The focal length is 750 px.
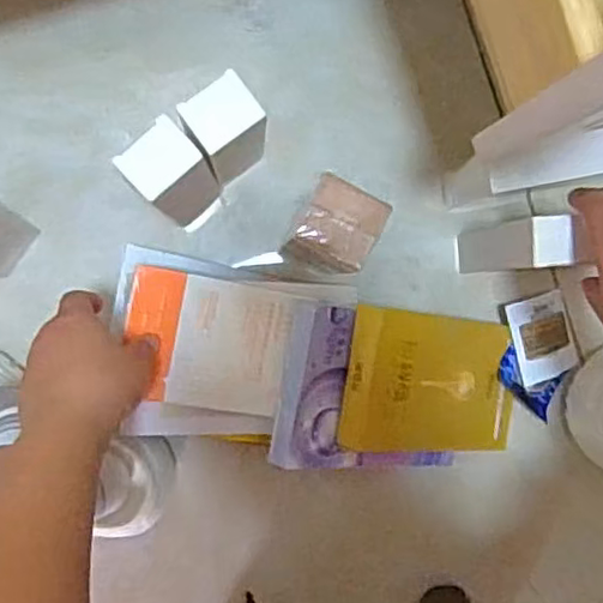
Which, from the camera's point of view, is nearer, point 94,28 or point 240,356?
point 240,356

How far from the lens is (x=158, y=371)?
533 mm

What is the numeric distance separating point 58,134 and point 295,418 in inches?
12.04

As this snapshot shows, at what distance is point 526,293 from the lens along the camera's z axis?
2.118 ft

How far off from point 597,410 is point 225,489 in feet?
1.073

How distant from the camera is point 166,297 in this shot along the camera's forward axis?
532 millimetres

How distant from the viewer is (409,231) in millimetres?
648

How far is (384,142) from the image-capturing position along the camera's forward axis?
0.640m

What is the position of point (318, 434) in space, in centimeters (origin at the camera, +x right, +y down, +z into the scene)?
(1.2, 9.8, 55.3)

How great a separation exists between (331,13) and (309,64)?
0.044m

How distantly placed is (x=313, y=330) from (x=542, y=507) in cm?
31.4

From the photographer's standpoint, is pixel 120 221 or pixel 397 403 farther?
pixel 120 221

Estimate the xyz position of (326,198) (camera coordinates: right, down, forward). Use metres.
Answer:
(0.017, -0.068, 0.495)

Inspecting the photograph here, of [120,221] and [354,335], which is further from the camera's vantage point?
[120,221]

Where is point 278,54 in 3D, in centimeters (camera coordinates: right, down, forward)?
(-1.9, -20.5, 62.9)

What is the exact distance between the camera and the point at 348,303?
56.4 centimetres

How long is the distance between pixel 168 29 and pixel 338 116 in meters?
0.155

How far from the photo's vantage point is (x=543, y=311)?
650 mm

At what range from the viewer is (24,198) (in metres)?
0.622

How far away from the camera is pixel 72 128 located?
24.53 inches

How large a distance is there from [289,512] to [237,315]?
19.9cm
